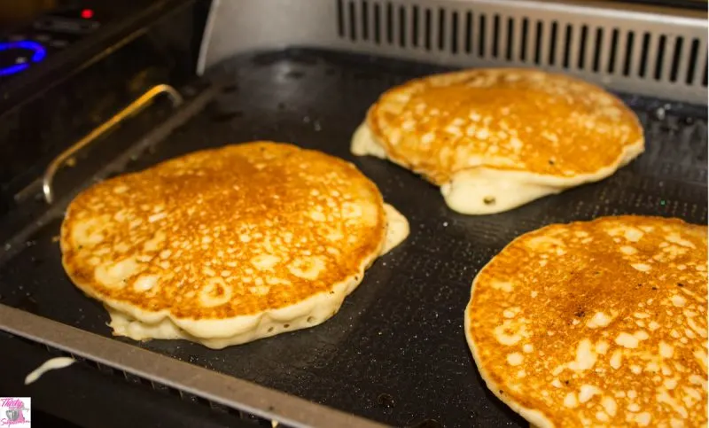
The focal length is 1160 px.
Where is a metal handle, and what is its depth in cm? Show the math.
Position in the image: (102, 130)
Opposite edges: (42, 180), (171, 86)
Apparent size = sqrt((171 - 42)^2 + (180 - 86)^2) = 160 px
Real size: about 6.9 cm
Depth = focal length * real size / apparent size = 1160 * 6.9 / 160 = 50.0 cm
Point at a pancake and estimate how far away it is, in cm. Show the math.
Position in the image: (228, 243)
Opposite edges: (63, 261), (406, 221)
Apparent size = sqrt((406 - 63)^2 + (261 - 221)^2) = 345 px
Real size: about 13.3 cm
Depth = focal length * real size / apparent size = 1160 * 13.3 / 345 = 44.7 cm
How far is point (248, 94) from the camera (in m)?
0.560
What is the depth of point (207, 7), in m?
0.562
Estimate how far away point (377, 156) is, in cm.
51.3
